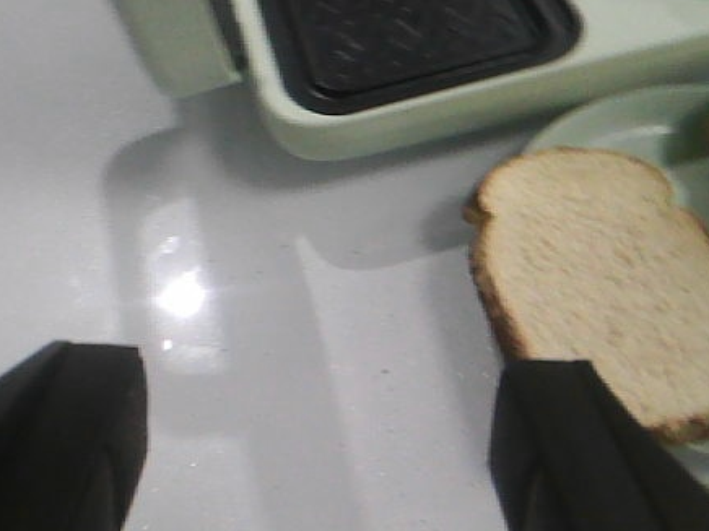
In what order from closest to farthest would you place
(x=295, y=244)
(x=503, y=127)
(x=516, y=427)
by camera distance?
(x=516, y=427) → (x=295, y=244) → (x=503, y=127)

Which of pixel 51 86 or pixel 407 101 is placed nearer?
pixel 407 101

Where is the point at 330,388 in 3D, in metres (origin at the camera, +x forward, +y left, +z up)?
(0.332, 0.010, -0.051)

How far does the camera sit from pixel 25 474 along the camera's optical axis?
0.281 feet

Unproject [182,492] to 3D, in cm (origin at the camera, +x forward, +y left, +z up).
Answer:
(31.2, 6.6, -8.7)

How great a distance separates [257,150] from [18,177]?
0.394ft

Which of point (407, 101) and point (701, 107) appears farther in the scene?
point (701, 107)

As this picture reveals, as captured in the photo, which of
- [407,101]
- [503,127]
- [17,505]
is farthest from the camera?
[503,127]

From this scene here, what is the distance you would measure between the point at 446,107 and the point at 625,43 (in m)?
0.085

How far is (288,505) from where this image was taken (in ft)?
1.011

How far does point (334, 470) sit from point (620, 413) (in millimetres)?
228

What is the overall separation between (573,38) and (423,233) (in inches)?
4.29

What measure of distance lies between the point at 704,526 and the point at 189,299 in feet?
0.970

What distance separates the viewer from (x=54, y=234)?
0.376 m

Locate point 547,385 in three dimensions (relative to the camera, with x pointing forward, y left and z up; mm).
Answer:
(105, -25, -16)

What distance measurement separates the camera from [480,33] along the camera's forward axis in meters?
0.362

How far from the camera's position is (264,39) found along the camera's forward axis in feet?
1.172

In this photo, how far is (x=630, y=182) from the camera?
35.8cm

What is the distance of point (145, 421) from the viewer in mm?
113

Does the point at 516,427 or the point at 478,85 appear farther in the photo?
the point at 478,85

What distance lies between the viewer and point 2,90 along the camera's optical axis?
426mm

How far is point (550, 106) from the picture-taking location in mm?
372

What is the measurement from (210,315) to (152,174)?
8.8cm
